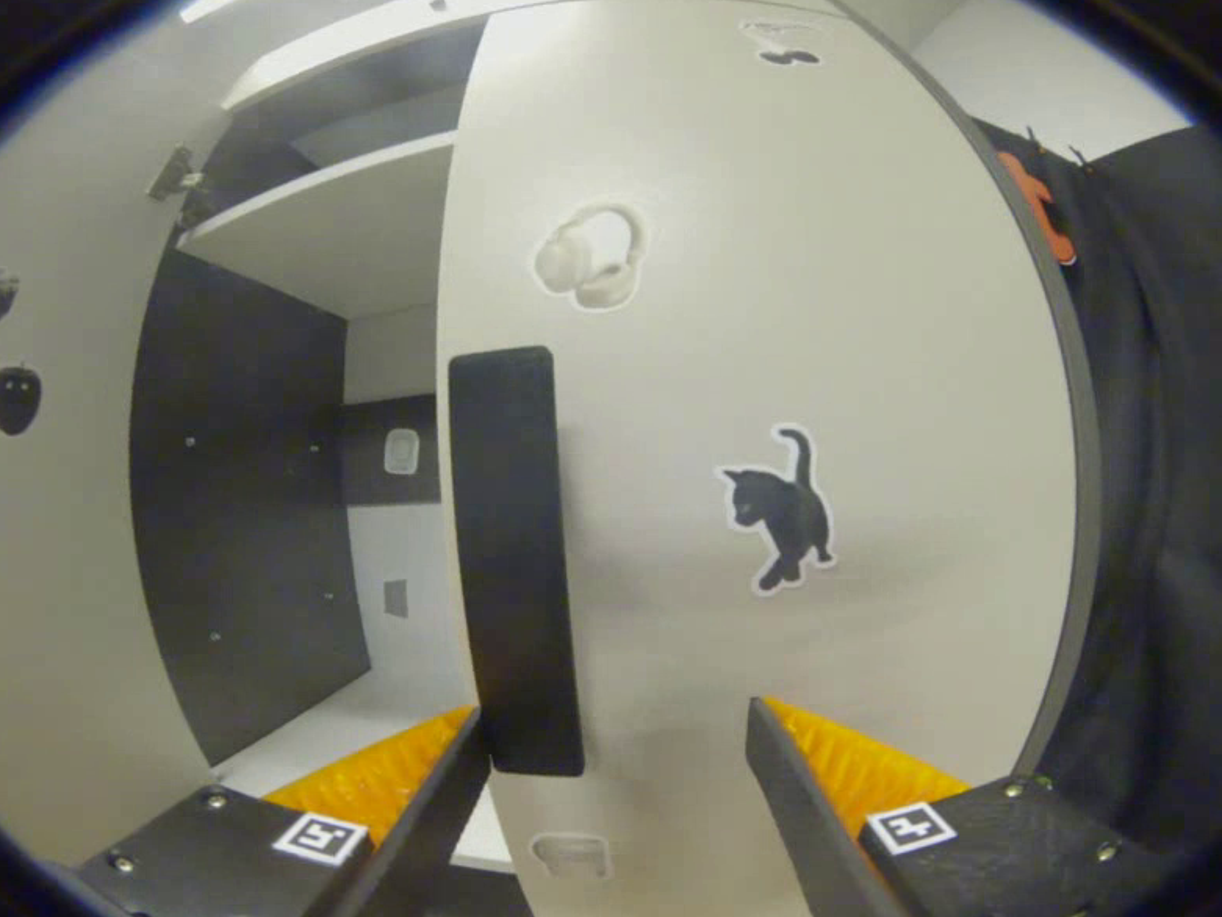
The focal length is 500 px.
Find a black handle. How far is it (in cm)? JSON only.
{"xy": [515, 554], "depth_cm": 13.3}
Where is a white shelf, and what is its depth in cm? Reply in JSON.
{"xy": [327, 226], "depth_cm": 27.9}
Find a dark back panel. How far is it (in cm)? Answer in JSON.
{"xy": [249, 523], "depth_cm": 33.6}
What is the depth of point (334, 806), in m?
0.076
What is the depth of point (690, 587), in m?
0.162
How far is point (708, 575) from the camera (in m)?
0.161
